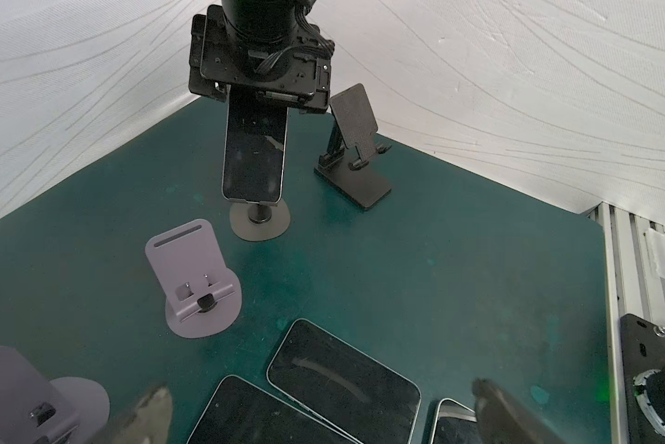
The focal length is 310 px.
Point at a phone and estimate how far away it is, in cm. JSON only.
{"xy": [338, 381], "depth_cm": 31.6}
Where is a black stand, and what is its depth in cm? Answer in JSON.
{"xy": [365, 193], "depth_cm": 47.9}
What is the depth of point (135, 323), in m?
0.339
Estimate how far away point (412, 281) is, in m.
0.399
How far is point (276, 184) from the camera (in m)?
0.378
